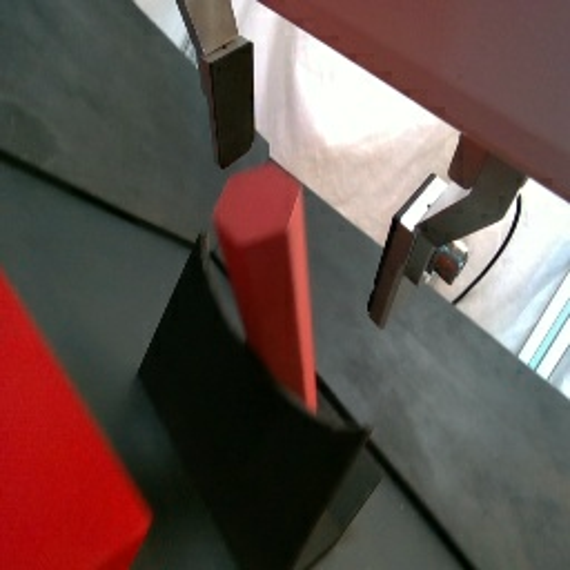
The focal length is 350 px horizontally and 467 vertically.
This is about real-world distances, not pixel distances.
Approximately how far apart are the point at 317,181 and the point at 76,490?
0.64m

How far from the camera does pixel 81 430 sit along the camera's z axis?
0.277 ft

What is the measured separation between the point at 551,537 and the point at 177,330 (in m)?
0.35

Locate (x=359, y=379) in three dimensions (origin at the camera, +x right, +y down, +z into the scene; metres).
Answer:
(0.090, 0.077, 0.387)

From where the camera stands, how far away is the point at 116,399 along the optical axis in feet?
0.59

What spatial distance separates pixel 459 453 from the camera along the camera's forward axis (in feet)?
1.12

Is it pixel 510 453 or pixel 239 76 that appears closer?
pixel 239 76

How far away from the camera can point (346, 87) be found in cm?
68.2

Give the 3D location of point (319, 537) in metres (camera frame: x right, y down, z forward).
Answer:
(0.023, 0.102, 0.189)

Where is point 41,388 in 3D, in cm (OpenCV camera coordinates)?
(-5.9, 1.9, 8.5)

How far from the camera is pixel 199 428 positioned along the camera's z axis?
0.579 feet

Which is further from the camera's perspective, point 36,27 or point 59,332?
point 36,27

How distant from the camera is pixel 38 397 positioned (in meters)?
0.08

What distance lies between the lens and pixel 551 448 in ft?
1.14

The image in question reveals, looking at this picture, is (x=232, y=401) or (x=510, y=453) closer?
(x=232, y=401)

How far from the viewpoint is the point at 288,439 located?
14.9 centimetres

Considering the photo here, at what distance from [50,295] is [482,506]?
0.37 m

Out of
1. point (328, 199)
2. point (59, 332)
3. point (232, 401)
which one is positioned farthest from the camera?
point (328, 199)

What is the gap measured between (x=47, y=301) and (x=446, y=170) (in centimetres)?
56.0

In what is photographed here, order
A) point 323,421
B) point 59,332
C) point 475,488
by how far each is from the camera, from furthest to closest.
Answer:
point 475,488 → point 59,332 → point 323,421

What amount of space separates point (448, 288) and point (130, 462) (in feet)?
1.73

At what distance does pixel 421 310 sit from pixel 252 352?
1.120 feet

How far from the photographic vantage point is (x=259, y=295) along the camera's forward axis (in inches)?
5.36
